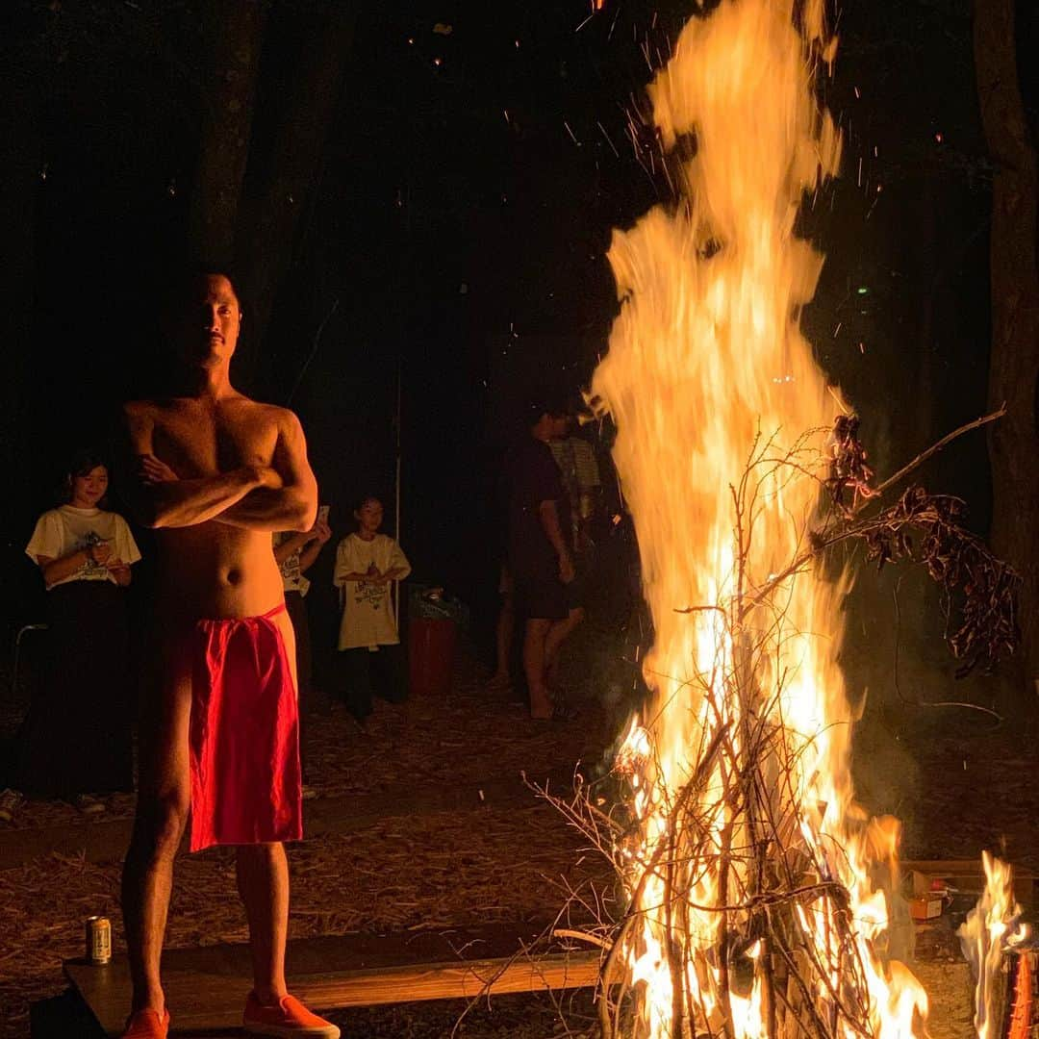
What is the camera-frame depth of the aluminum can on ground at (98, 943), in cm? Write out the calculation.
Edge pixels: (98, 916), (98, 965)
Physical size across the view ~ 15.8 cm
Size in pixels = 965 - 916 = 49 px
Focal length ~ 1550 px
Depth = focal length * physical size / size in pixels = 1550 * 15.8 / 49 = 499.8 cm
